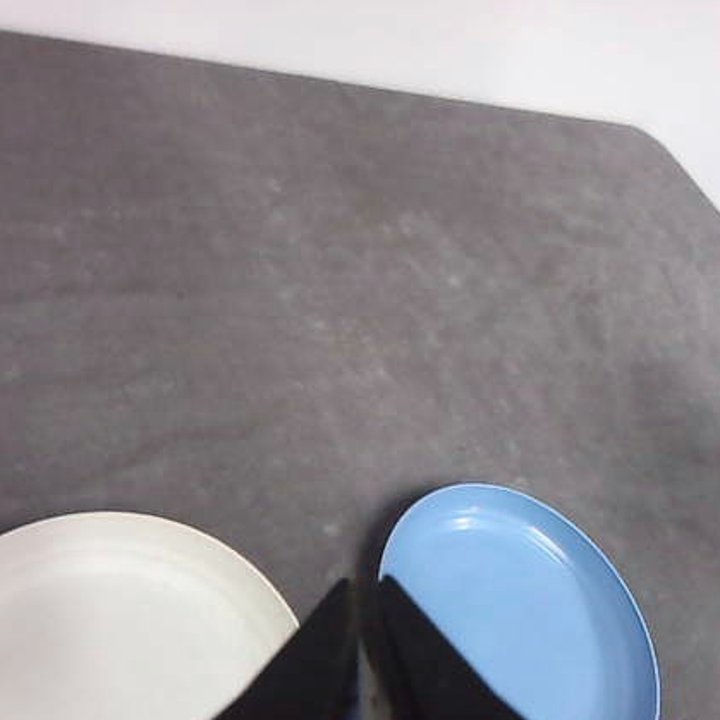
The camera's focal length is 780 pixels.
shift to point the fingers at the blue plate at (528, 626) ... right: 10.2 centimetres and down: 23.5 centimetres
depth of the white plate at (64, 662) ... 37.7 centimetres
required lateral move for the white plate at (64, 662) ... left
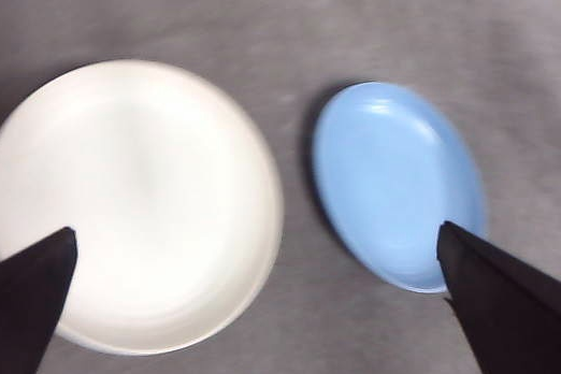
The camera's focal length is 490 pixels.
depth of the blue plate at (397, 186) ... 47.5 centimetres
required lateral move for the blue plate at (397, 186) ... right
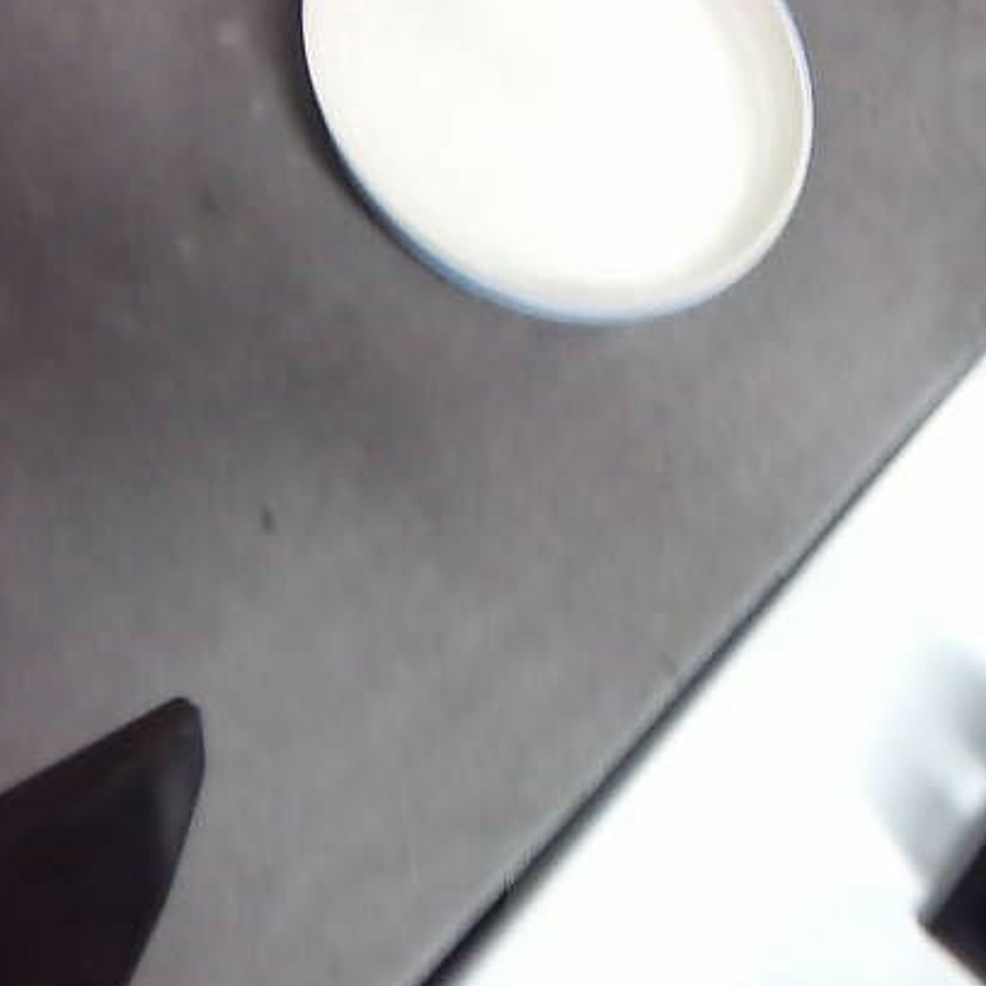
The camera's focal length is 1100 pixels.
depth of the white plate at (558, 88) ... 44.5 centimetres
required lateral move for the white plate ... left
